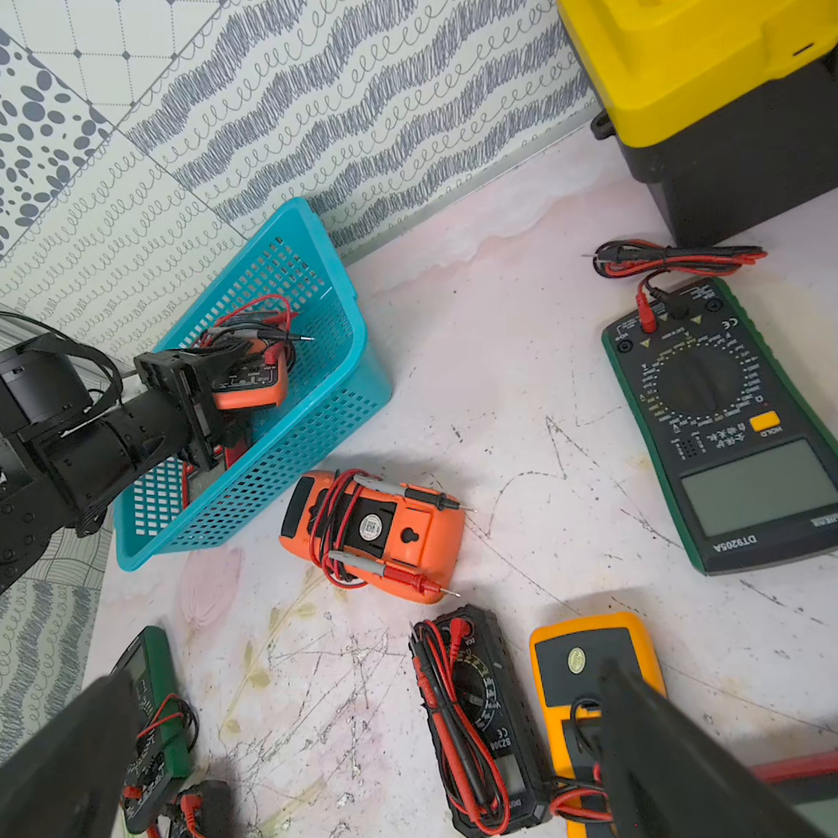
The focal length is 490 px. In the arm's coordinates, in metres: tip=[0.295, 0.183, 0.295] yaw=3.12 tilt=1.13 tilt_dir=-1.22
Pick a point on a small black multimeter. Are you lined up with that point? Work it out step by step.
Small black multimeter: pixel (771, 498)
Spot straight below the gripper: (653, 724)
Error right in the image ≈ 0.090 m
Error up in the image ≈ 0.100 m
Image right, in the arm's axes = (cos(yaw), sin(yaw)) = (cos(3.12), sin(3.12)) = (-1.000, 0.022)
Image up, in the arm's axes = (-sin(yaw), cos(yaw)) = (-0.022, -1.000)
Move = error right · image right + error up · image up = 0.090 · (-1.000, 0.022) + 0.100 · (-0.022, -1.000) = (-0.092, -0.098) m
Target = tip + move = (0.295, 0.183) + (-0.092, -0.098) = (0.203, 0.085) m
Length of the move = √((-0.092)² + (-0.098)²) = 0.134 m
Lined up (within 0.02 m)? 0.134 ≥ 0.02, so no
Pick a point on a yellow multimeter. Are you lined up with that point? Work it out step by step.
Yellow multimeter: pixel (571, 649)
Spot straight below the gripper: (653, 724)
Error right in the image ≈ -0.029 m
Error up in the image ≈ 0.036 m
Image right, in the arm's axes = (cos(yaw), sin(yaw)) = (cos(3.12), sin(3.12)) = (-1.000, 0.022)
Image up, in the arm's axes = (-sin(yaw), cos(yaw)) = (-0.022, -1.000)
Move = error right · image right + error up · image up = -0.029 · (-1.000, 0.022) + 0.036 · (-0.022, -1.000) = (0.028, -0.037) m
Target = tip + move = (0.295, 0.183) + (0.028, -0.037) = (0.323, 0.146) m
Length of the move = √(0.028² + (-0.037)²) = 0.046 m
Lined up (within 0.02 m)? 0.046 ≥ 0.02, so no
